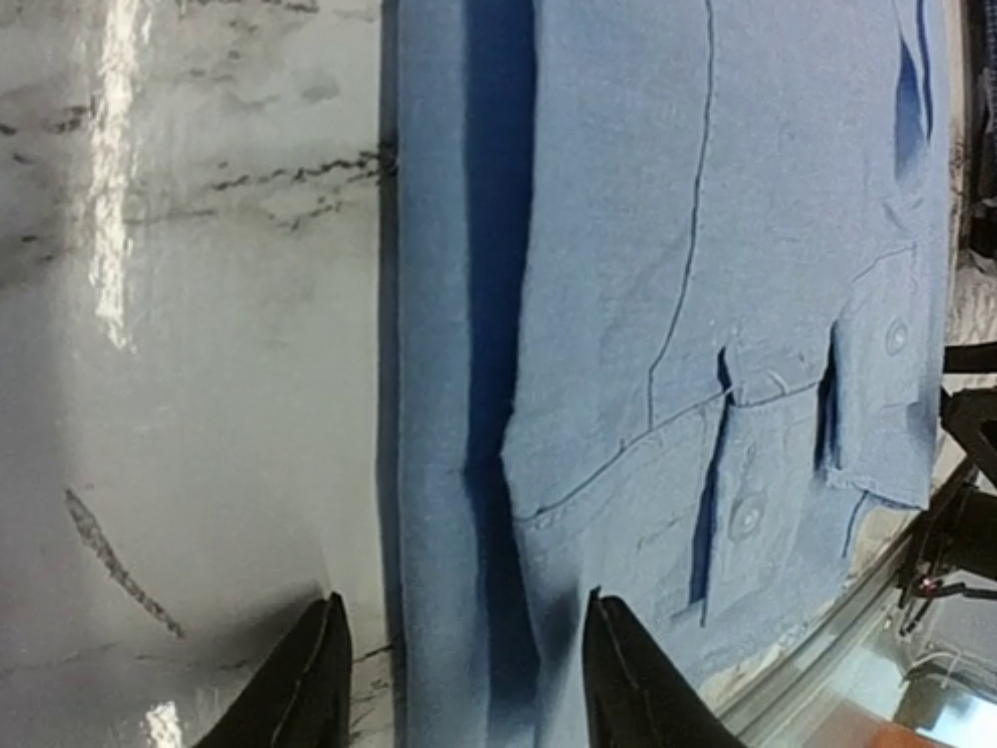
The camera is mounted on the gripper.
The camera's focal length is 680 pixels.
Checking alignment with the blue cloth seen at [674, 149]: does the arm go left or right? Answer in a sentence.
To grasp the blue cloth seen at [674, 149], the jaws have to slide right.
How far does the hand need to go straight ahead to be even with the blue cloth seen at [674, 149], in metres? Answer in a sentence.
Only counting the approach direction, the blue cloth seen at [674, 149] is forward of the fingertip plane by 0.056 metres.
